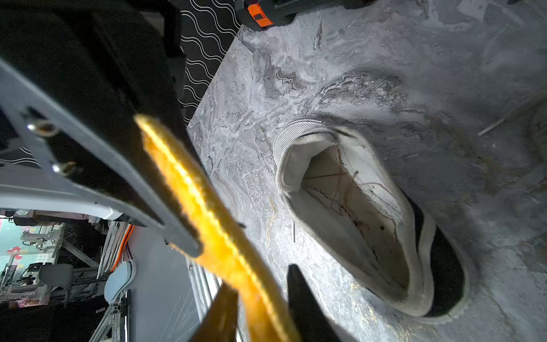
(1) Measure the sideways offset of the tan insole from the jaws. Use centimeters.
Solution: 11.1 to the right
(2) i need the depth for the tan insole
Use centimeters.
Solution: 20.2
